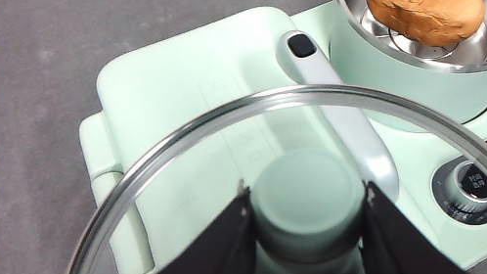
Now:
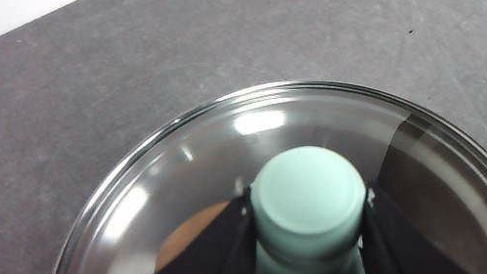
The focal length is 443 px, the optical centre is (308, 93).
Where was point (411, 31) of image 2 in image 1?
out of view
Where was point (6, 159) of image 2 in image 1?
out of view
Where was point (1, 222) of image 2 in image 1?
out of view
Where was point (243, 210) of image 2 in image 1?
on the gripper
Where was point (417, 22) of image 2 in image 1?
out of view
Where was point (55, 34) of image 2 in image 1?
out of view
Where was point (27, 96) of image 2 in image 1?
out of view
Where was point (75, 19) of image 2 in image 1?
out of view
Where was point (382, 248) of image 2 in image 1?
on the gripper
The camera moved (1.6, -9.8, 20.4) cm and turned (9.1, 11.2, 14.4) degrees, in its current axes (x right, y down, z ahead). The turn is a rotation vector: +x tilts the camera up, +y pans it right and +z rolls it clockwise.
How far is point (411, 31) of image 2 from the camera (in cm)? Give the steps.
Same point in image 1: out of view, so can't triangulate
Depth by eye ≈ 45.2 cm
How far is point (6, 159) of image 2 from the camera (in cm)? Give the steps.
Same point in image 1: out of view, so can't triangulate
Depth by eye ≈ 33.8 cm
